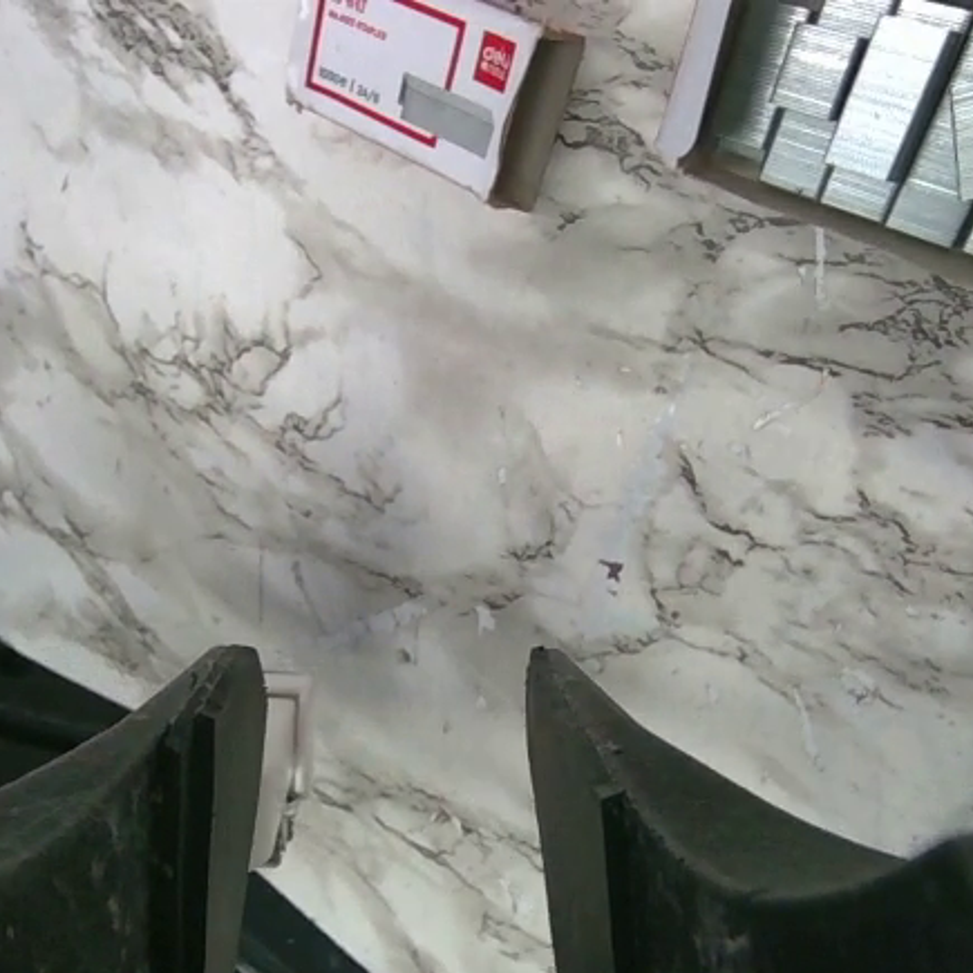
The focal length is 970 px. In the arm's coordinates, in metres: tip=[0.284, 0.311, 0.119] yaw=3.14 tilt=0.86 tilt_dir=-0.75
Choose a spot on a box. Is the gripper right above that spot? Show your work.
Box: at (444, 77)
Going straight down, the gripper lands at: (695, 511)
Offset right in the picture ≈ -0.057 m
Offset up in the picture ≈ 0.094 m
Picture right, in the arm's axes = (cos(yaw), sin(yaw)) = (cos(3.14), sin(3.14)) = (-1.000, 0.002)
Picture up, in the arm's axes = (-sin(yaw), cos(yaw)) = (-0.002, -1.000)
Move = offset right × picture right + offset up × picture up = -0.057 × (-1.000, 0.002) + 0.094 × (-0.002, -1.000) = (0.057, -0.094) m
Target = tip + move = (0.284, 0.311) + (0.057, -0.094) = (0.341, 0.217) m
Length of the move = √(0.057² + (-0.094)²) = 0.110 m
Lined up (within 0.02 m)? 0.110 ≥ 0.02, so no
